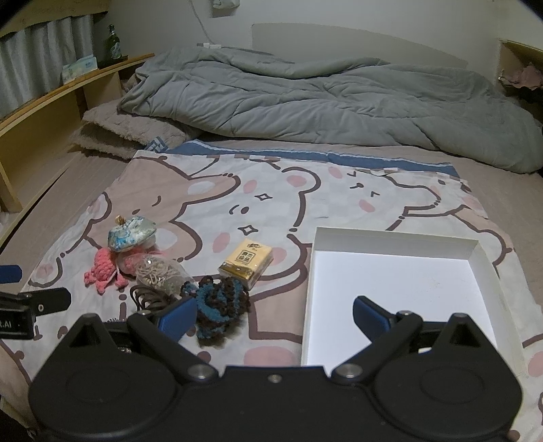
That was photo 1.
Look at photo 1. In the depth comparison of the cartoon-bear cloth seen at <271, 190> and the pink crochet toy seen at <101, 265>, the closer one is the pink crochet toy.
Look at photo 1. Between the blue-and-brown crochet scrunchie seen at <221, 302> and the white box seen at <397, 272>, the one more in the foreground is the blue-and-brown crochet scrunchie.
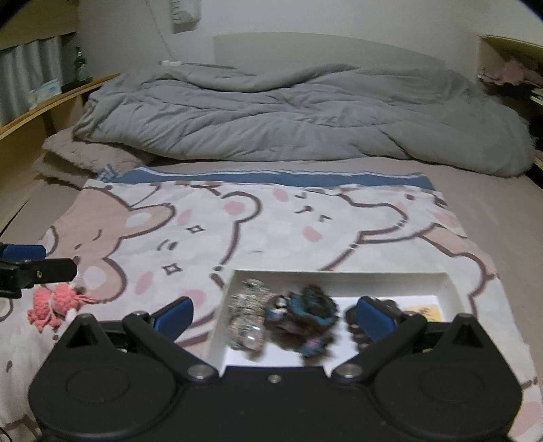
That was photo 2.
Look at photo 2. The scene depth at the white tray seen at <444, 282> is 31 centimeters.
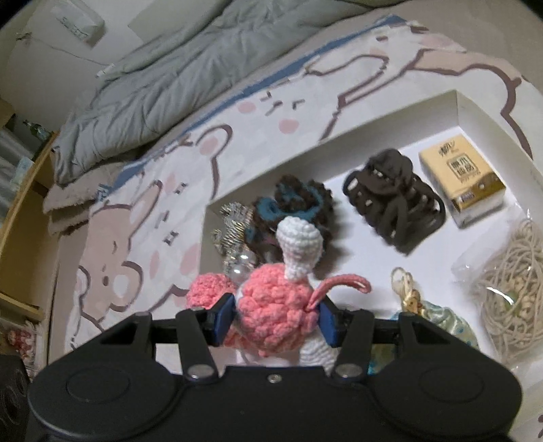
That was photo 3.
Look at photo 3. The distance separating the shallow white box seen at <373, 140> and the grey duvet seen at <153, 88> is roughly 68 centimeters.
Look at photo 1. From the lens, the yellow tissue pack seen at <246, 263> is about 37 centimeters away.
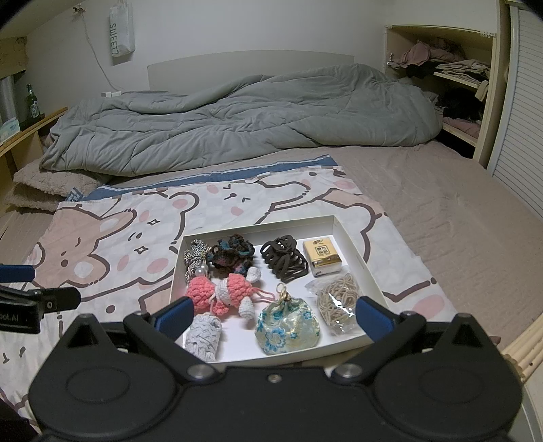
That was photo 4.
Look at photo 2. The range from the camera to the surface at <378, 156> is 72 centimeters.
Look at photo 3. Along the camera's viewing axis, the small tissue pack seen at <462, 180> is 16 centimeters out.
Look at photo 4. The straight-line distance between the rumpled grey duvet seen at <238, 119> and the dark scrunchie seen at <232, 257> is 71 centimeters.
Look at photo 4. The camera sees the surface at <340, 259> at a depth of 44 centimeters.
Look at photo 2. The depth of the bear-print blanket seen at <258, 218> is 48 centimeters.
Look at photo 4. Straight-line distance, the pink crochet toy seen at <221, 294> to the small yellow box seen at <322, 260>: 18 centimeters.
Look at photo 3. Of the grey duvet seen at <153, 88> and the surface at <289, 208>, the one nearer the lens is the surface at <289, 208>.
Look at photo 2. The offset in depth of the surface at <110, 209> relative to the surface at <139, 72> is -24 centimeters.
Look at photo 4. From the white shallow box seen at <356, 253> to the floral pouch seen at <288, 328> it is 18 centimeters.
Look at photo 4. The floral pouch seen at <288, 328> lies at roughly 33 centimeters from the camera.
